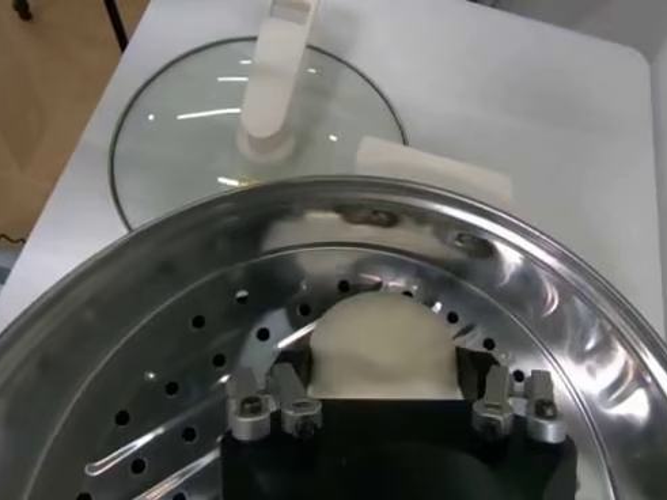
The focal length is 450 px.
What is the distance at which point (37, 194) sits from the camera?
3.999ft

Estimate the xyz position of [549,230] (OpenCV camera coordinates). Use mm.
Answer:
(219, -20, 435)

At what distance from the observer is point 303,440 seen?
0.14 m

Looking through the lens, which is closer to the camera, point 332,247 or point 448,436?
point 448,436

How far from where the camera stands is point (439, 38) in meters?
0.52

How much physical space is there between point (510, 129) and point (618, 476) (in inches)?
14.74

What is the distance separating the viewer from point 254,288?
0.23 meters

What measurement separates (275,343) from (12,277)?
11.29 inches

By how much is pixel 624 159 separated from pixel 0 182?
1420 mm

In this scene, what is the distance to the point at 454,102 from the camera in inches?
19.07

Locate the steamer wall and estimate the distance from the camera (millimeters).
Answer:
(575, 326), 191 millimeters

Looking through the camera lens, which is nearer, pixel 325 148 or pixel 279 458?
pixel 279 458

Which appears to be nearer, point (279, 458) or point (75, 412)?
point (279, 458)

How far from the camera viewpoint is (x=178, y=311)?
8.89 inches

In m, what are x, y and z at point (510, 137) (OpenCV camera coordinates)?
(0.193, -0.122, 0.472)

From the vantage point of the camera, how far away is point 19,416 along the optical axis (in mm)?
175

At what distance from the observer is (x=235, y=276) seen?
0.23m

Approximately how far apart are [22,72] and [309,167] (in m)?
1.33
